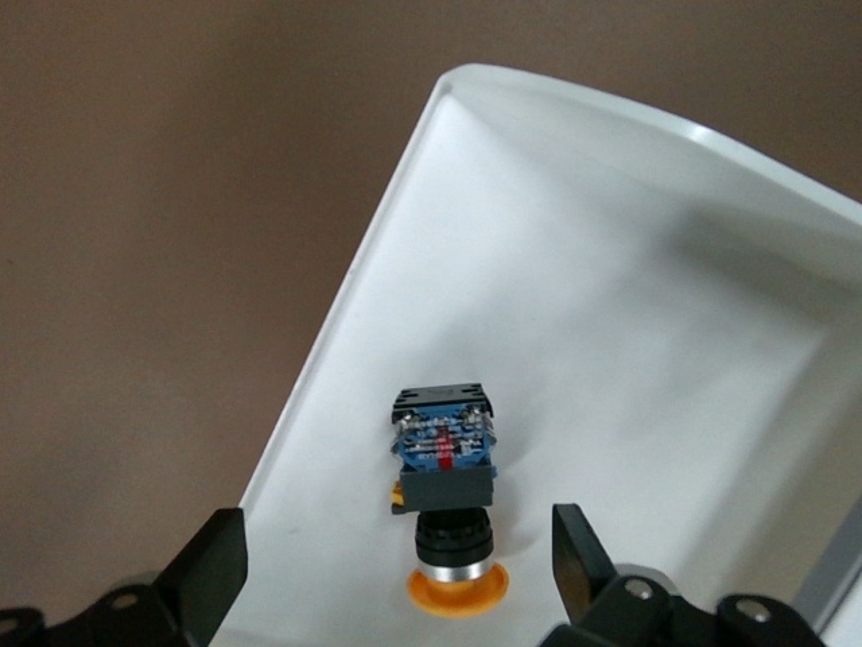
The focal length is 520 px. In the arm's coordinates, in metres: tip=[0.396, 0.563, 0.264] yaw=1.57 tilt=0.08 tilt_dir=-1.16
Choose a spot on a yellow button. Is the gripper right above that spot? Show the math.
Yellow button: at (447, 465)
Where the gripper would land: (413, 459)
Error right in the picture ≈ 0.014 m
Error up in the picture ≈ -0.002 m
Picture right, in the arm's axes = (cos(yaw), sin(yaw)) = (cos(1.57), sin(1.57)) = (0.001, 1.000)
Picture up, in the arm's axes = (-sin(yaw), cos(yaw)) = (-1.000, 0.001)
Move = error right × picture right + error up × picture up = 0.014 × (0.001, 1.000) + (-0.002) × (-1.000, 0.001) = (0.002, 0.014) m
New position = tip + move = (0.396, 0.563) + (0.002, 0.014) = (0.398, 0.577) m
Length of the move = √(0.002² + 0.014²) = 0.014 m
Lined up (within 0.02 m)? 0.014 < 0.02, so yes
